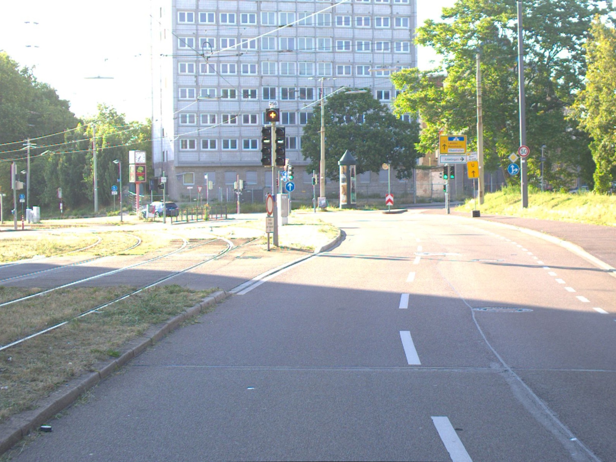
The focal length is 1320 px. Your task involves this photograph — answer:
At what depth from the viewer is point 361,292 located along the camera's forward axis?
2271cm

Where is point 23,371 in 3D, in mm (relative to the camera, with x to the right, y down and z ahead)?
(-2478, 1216, 11518)

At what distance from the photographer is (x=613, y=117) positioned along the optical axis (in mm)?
71100

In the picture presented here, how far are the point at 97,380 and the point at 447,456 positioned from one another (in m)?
3.85

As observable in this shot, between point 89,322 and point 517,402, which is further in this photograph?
point 89,322

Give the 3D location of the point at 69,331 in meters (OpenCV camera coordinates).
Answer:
(-2.78, 1.16, 15.46)

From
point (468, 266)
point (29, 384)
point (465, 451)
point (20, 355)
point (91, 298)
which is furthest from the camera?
point (468, 266)

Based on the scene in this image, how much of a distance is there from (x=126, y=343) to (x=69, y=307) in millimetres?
5092

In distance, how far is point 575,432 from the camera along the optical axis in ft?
30.8

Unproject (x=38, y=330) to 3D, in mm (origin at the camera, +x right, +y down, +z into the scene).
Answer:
(-3092, 1127, 15168)

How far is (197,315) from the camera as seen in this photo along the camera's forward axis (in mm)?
16971

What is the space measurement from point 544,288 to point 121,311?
30.6 feet

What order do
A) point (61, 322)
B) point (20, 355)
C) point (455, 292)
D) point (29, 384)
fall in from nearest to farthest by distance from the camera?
point (29, 384) < point (20, 355) < point (61, 322) < point (455, 292)

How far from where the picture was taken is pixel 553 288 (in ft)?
79.1

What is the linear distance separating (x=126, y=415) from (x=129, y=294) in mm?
11426

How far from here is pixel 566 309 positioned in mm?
19730

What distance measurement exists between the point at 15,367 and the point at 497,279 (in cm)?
1587

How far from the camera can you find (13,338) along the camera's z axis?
558 inches

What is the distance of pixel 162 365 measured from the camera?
42.5 ft

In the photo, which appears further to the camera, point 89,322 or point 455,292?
point 455,292

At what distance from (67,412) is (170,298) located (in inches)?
409

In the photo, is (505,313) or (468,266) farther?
(468,266)

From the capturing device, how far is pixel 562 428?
9.59 metres
